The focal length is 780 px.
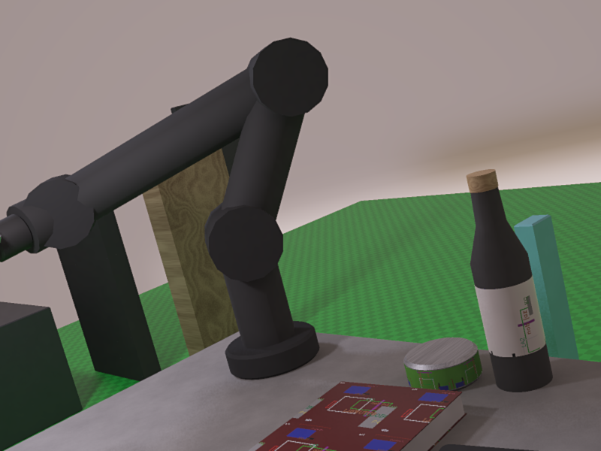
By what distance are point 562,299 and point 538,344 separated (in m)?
1.13

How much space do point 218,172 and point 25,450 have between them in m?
0.96

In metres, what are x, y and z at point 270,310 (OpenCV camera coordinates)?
(-0.041, 0.114, 1.046)

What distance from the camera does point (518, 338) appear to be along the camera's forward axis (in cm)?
80.0

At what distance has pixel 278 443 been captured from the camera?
78.2 cm

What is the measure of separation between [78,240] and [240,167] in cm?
27.2

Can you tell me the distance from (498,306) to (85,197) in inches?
23.76

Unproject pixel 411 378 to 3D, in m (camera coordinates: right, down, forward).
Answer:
(0.125, 0.172, 0.875)

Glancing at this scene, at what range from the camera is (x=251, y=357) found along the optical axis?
1.03 meters

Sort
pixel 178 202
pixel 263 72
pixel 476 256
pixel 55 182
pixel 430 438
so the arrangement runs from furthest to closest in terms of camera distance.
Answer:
pixel 178 202, pixel 55 182, pixel 263 72, pixel 476 256, pixel 430 438

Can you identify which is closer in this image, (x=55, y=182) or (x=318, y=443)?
(x=318, y=443)

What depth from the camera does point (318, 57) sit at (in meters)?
0.99

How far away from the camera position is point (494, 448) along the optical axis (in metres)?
0.69

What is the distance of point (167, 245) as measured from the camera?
179.3 centimetres

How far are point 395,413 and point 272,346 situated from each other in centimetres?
29.9

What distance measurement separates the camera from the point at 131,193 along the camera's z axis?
110.1 cm

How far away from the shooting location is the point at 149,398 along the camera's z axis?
1.07 metres

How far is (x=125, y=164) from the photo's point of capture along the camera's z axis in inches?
42.46

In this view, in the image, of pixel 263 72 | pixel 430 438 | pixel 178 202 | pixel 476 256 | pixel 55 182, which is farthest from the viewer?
pixel 178 202

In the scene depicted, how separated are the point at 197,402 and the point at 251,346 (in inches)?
4.14

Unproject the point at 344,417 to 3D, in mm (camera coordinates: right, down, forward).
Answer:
(45, 198, 801)

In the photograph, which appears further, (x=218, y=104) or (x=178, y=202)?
(x=178, y=202)
